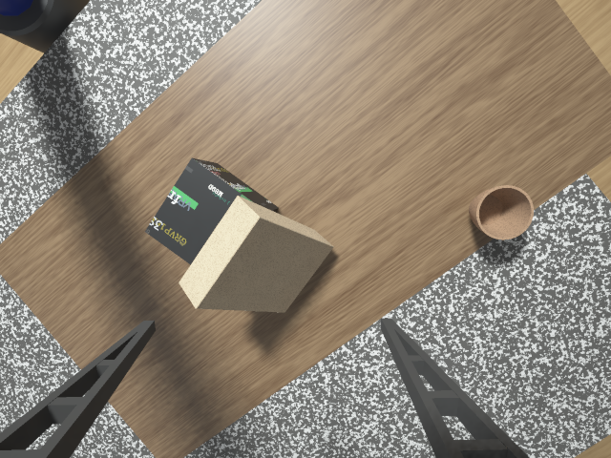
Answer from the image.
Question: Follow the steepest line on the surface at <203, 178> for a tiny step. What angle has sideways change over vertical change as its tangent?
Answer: around 90 degrees

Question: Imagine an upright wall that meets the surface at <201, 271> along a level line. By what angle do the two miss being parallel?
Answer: around 56 degrees

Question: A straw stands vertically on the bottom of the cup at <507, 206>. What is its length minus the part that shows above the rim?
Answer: around 1.4 inches

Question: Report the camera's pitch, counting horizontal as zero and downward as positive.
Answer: around 81 degrees

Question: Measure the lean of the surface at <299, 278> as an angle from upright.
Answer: around 34 degrees

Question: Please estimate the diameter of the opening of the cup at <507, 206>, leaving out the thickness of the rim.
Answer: around 1.6 inches

